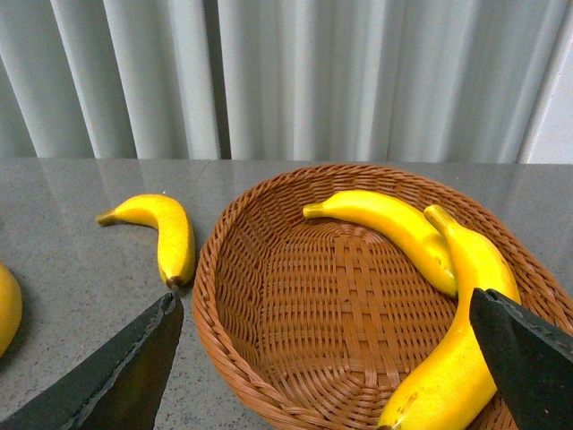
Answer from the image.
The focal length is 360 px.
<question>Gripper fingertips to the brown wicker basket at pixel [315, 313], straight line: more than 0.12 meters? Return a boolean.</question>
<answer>True</answer>
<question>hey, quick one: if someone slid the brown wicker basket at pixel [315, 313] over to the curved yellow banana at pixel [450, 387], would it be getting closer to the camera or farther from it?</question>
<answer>Closer</answer>
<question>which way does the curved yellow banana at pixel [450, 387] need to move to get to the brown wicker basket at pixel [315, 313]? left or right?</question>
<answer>Left</answer>
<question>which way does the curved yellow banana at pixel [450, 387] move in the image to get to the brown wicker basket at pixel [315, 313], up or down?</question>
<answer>Up</answer>
